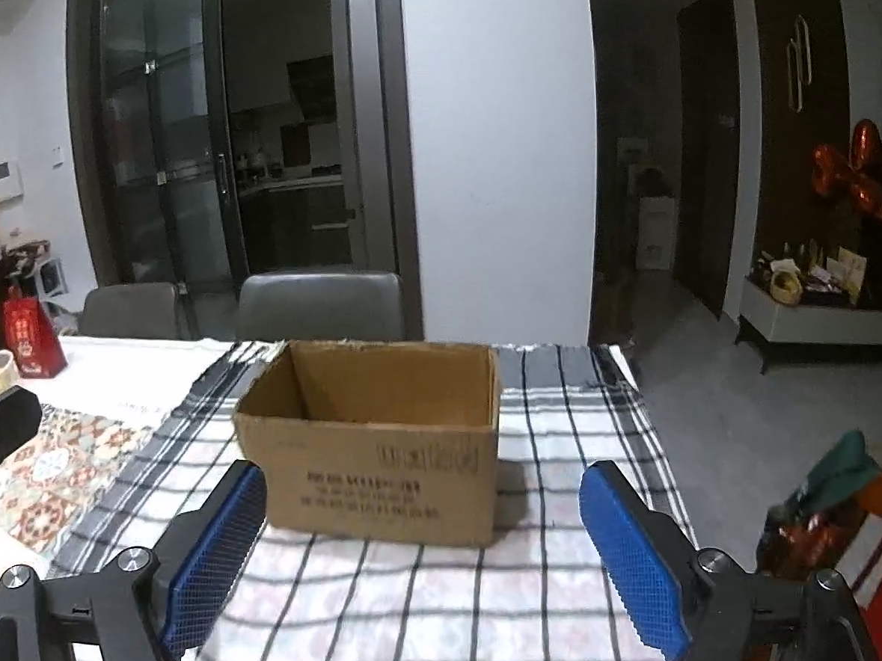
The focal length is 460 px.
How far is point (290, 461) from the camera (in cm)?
38.7
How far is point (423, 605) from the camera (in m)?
0.35
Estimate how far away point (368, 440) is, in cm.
36.1
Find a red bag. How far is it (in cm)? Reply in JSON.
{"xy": [32, 341], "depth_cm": 74.5}
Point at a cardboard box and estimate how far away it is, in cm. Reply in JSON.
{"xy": [369, 439], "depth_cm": 36.0}
